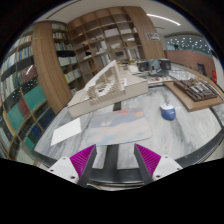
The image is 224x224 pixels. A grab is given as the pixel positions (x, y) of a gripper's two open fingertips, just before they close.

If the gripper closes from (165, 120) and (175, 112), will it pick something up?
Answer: Yes

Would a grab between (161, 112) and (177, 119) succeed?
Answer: No

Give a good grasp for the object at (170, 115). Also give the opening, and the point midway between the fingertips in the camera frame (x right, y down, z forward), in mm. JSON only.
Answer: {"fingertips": [[159, 115], [176, 112]], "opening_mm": 87, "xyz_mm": [244, 10, 324]}

